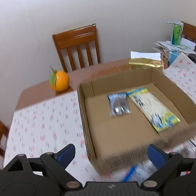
Operator: If you stretched a string from the small dark silver snack packet located at x=119, y=105 straight to the long yellow-and-white fish snack pack located at x=152, y=107, how long would it be? Answer in a sentence.
Robot: As the crow flies, the small dark silver snack packet located at x=119, y=105 to the long yellow-and-white fish snack pack located at x=152, y=107 is 8.6 centimeters.
Operator: Compute the depth of the shallow cardboard box located at x=174, y=137 in camera coordinates. Answer in a sentence.
Robot: The shallow cardboard box located at x=174, y=137 sits 22.2 centimeters from the camera.
Operator: Distance of the orange located at x=59, y=80 from the lens? Answer in a sentence.
Robot: The estimated depth of the orange located at x=59, y=80 from the camera is 43.3 centimeters.
